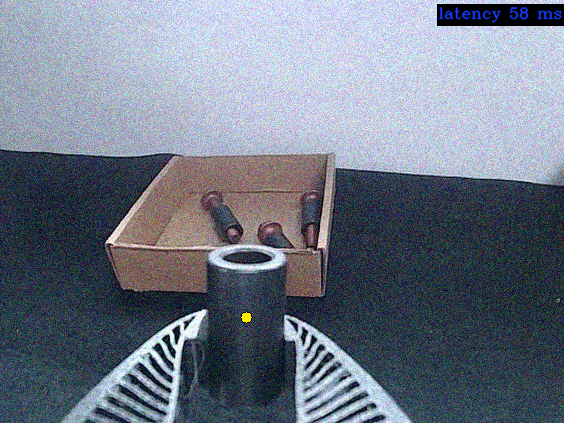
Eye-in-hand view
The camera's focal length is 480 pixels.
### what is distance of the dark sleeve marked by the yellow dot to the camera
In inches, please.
About 4.6 inches from the camera.

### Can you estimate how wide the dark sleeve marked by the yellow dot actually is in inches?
Maybe 0.8 inches.

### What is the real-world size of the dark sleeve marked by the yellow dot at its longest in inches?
1.6 inches, roughly.

